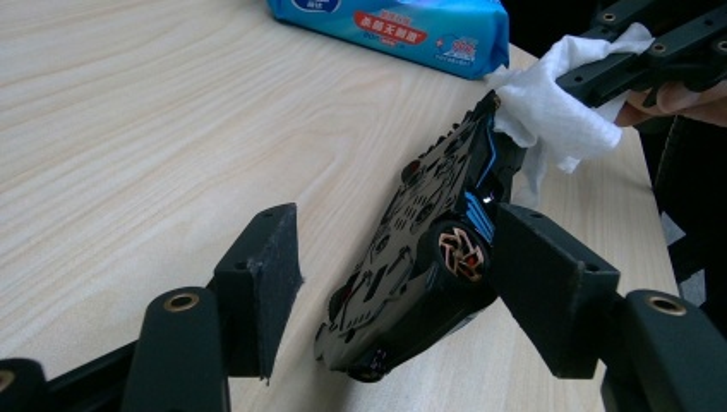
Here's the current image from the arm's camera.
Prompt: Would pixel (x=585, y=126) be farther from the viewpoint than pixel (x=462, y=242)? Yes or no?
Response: Yes.

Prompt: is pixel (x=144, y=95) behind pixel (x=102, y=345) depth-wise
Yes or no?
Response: Yes.

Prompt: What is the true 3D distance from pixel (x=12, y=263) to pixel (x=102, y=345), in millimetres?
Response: 44

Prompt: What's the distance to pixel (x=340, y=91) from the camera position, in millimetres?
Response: 259

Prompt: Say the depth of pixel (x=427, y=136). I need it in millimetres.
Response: 258

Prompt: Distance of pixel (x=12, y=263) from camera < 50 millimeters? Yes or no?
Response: No.

